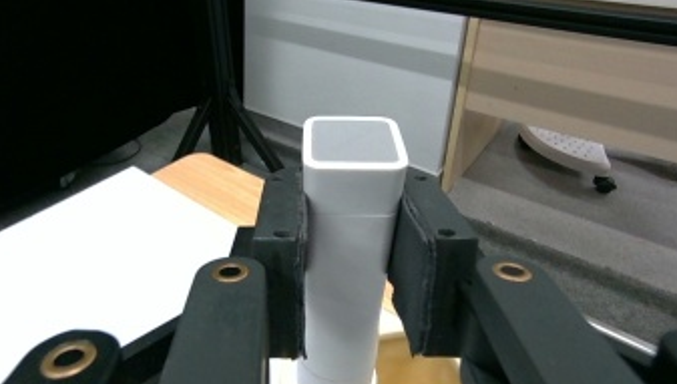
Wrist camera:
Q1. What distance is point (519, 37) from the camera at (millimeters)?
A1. Somewhere near 1175 millimeters.

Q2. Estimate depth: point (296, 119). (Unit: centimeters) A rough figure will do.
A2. Around 173 centimeters.

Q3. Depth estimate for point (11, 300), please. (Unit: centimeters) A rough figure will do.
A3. 35 centimeters or so.

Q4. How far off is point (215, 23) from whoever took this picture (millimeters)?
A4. About 1309 millimeters.

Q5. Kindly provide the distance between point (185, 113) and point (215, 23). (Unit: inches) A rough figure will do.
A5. Close to 34 inches.

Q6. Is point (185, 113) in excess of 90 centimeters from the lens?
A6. yes

